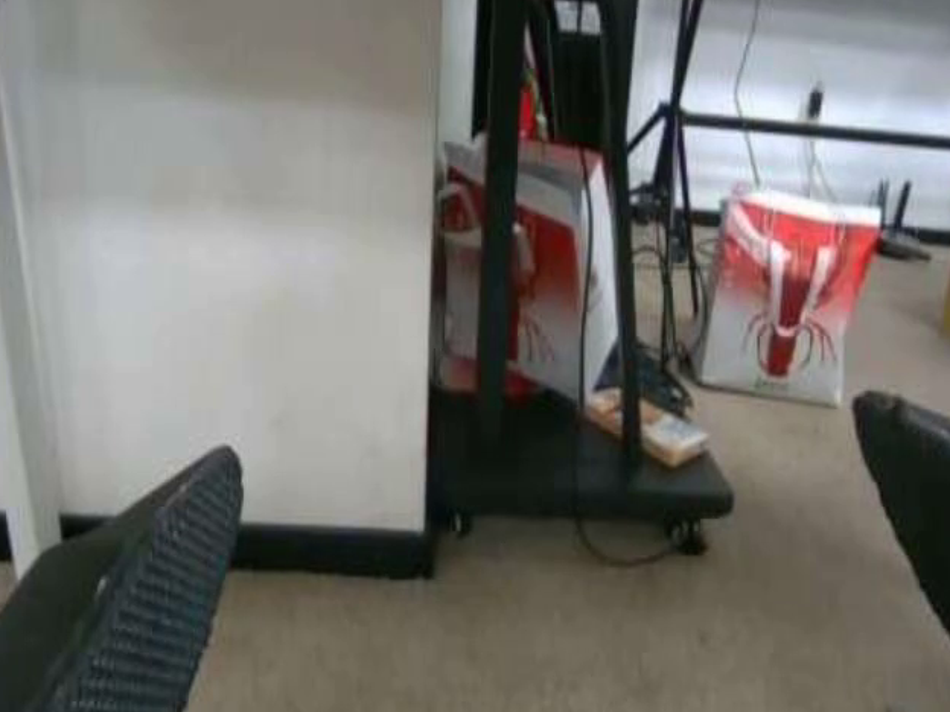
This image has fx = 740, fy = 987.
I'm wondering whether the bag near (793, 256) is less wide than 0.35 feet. nope
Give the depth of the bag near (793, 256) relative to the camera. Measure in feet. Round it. 5
